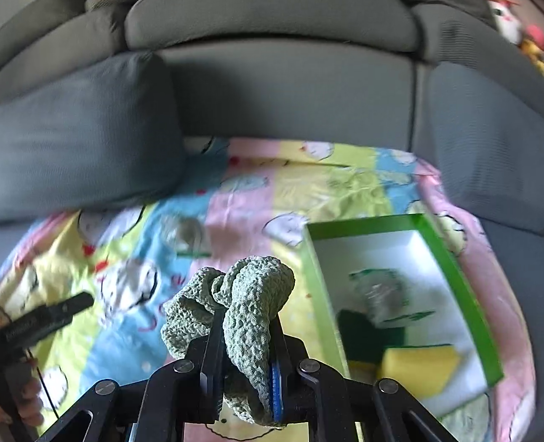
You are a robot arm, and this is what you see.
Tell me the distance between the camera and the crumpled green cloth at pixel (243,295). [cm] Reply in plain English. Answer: I'd say 10 cm.
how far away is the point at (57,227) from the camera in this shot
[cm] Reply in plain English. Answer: About 42 cm from the camera.
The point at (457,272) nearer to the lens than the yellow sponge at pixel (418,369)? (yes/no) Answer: no
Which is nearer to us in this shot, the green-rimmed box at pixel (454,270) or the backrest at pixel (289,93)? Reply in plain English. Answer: Going with the green-rimmed box.
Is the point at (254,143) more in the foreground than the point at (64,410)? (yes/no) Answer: no
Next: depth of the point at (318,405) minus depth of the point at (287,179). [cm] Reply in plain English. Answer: Estimated -51 cm.
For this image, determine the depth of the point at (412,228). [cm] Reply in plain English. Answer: 37 cm from the camera.
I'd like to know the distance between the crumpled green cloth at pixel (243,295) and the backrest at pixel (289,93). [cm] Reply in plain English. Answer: Roughly 59 cm in a straight line.
